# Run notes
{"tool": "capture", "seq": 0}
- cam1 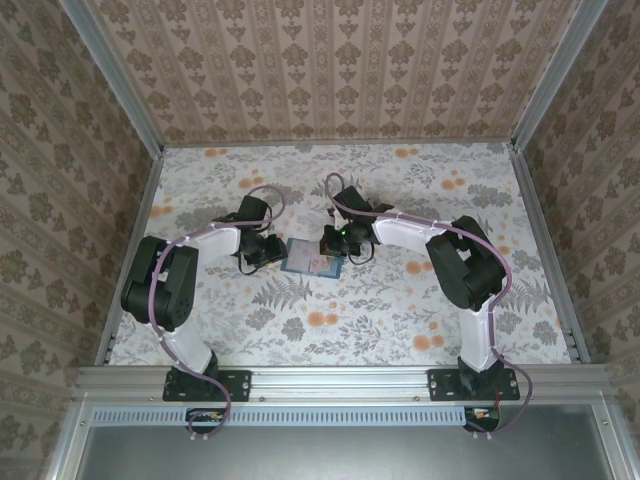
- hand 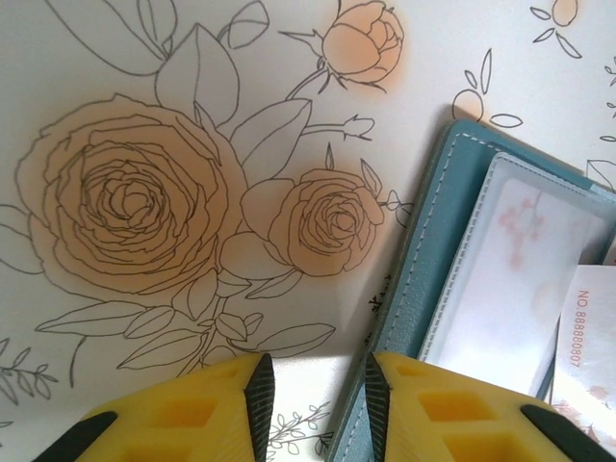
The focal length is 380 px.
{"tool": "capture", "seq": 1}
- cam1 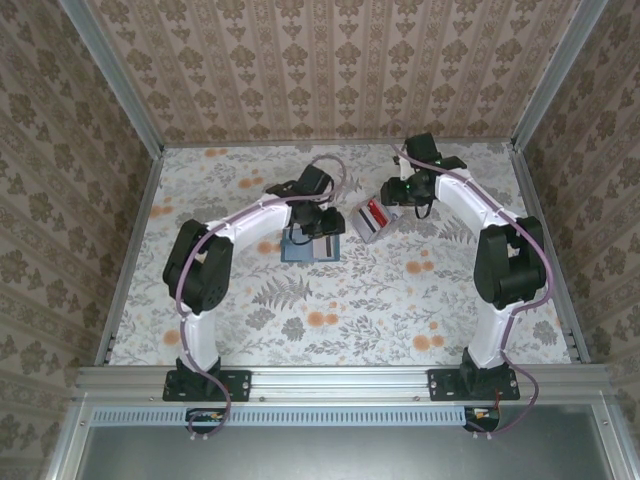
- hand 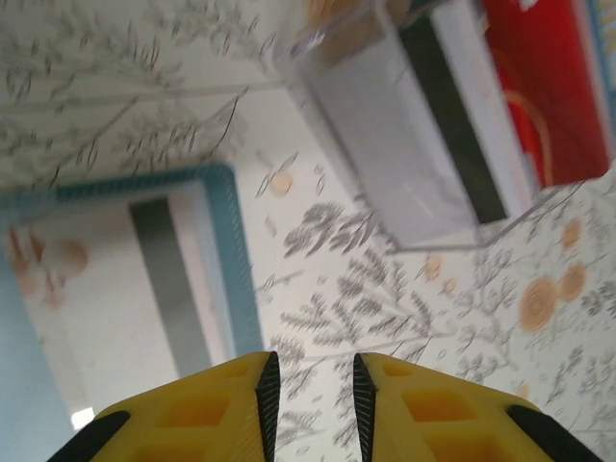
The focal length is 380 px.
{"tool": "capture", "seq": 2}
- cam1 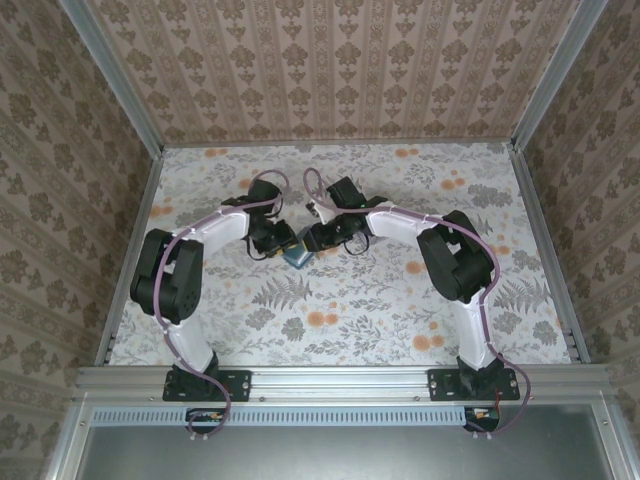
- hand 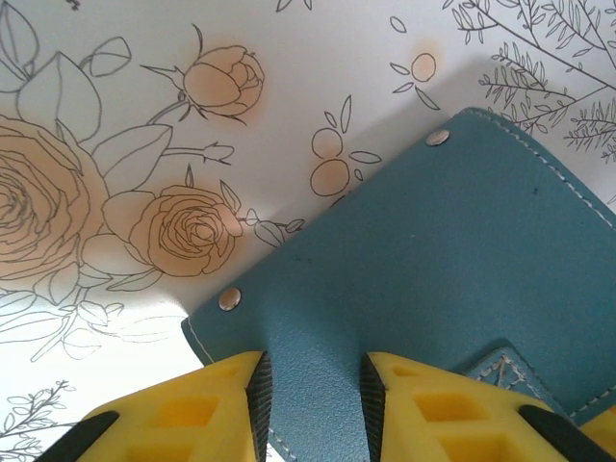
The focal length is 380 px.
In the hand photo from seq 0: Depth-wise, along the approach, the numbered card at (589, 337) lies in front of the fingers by 2.2 cm.
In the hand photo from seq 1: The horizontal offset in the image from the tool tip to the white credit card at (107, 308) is 7.0 cm left.
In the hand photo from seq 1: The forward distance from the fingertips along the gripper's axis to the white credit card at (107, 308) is 3.2 cm.
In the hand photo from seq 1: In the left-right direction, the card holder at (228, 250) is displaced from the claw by 3.4 cm left.
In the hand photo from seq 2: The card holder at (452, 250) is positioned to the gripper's right.
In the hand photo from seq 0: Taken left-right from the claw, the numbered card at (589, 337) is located 8.7 cm right.
